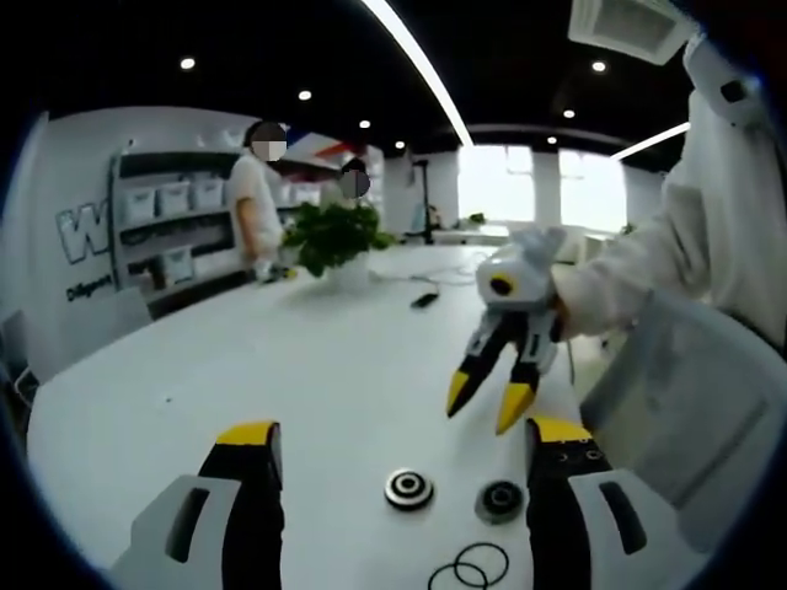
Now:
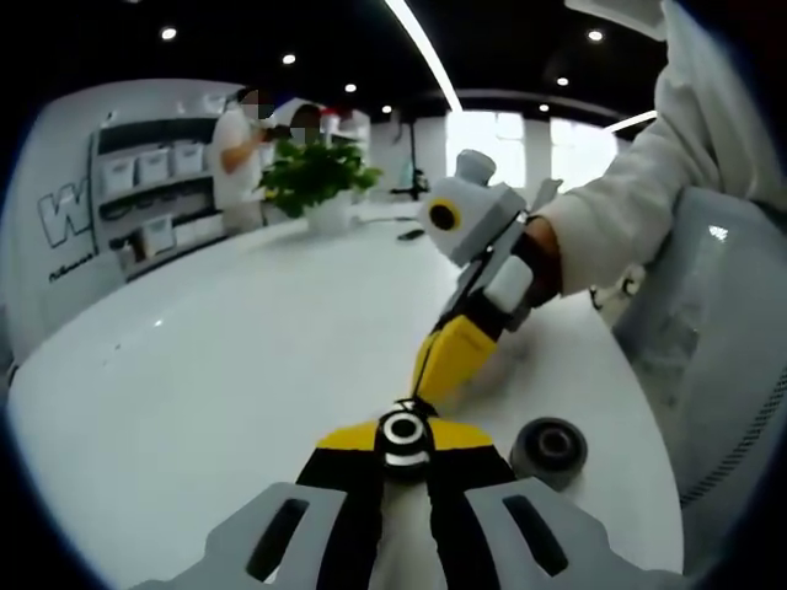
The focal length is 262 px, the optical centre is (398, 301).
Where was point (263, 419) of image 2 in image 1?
[320, 475]
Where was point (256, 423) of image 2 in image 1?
[315, 477]
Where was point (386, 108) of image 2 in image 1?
[399, 144]
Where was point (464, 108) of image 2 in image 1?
[475, 143]
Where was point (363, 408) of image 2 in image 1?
[387, 469]
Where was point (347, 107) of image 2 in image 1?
[361, 143]
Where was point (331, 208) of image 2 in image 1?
[351, 269]
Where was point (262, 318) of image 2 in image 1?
[303, 391]
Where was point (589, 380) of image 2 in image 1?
hidden
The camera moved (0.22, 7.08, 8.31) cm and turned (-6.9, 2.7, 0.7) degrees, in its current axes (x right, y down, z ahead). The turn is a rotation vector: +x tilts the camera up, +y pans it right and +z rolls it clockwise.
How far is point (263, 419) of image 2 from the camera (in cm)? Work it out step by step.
In image 1: (320, 475)
Lens distortion: too large to triangulate
Estimated depth ≈ 14.4 cm
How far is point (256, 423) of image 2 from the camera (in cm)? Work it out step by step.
In image 1: (315, 477)
Lens distortion: too large to triangulate
Estimated depth ≈ 14.0 cm
